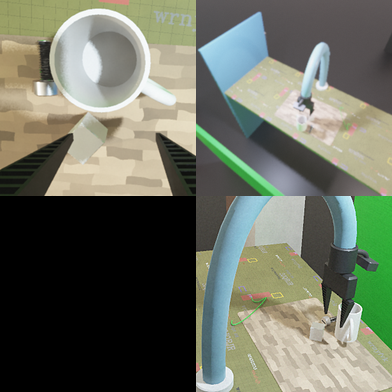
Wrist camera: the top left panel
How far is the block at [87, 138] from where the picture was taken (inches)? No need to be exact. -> 8 in.
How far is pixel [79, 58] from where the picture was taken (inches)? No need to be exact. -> 8 in.
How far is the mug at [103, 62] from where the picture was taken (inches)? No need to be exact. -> 9 in.
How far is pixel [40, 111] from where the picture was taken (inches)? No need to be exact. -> 10 in.
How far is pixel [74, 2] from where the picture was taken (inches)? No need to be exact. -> 9 in.
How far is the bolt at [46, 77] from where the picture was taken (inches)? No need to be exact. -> 8 in.
